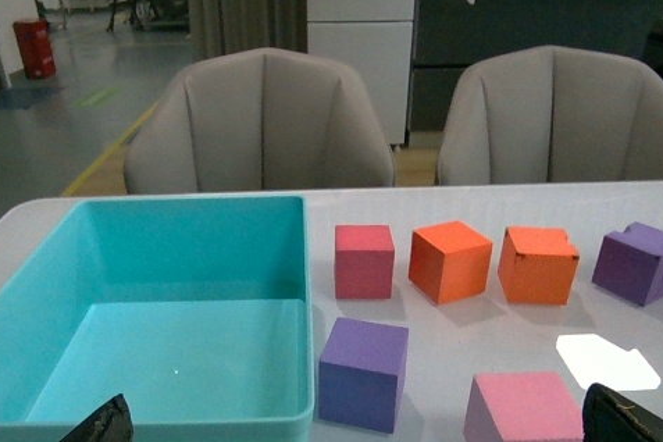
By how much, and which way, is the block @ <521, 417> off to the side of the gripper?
Right: 136 millimetres.
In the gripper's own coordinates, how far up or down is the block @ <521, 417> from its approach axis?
Down: 183 millimetres.
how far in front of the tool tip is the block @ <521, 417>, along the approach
178 millimetres.
